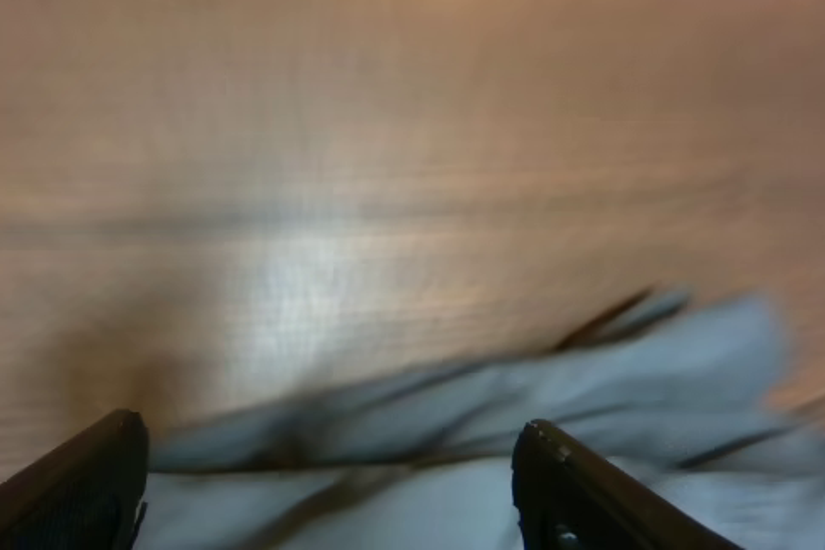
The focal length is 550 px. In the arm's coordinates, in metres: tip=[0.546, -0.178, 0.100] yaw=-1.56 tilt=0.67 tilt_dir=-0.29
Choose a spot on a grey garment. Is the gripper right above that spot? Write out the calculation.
Grey garment: at (364, 465)
Where the gripper would land: (263, 389)
Gap right in the image ≈ 0.038 m
Gap up in the image ≈ -0.028 m
Image right, in the arm's axes = (cos(yaw), sin(yaw)) = (cos(-1.56), sin(-1.56)) = (0.011, -1.000)
Image up, in the arm's axes = (-sin(yaw), cos(yaw)) = (1.000, 0.011)
Move = gap right × image right + gap up × image up = 0.038 × (0.011, -1.000) + (-0.028) × (1.000, 0.011) = (-0.028, -0.038) m
Target = tip + move = (0.546, -0.178) + (-0.028, -0.038) = (0.518, -0.216) m
Distance to move = √((-0.028)² + (-0.038)²) = 0.047 m
Lined up (within 0.02 m)? 0.047 ≥ 0.02, so no
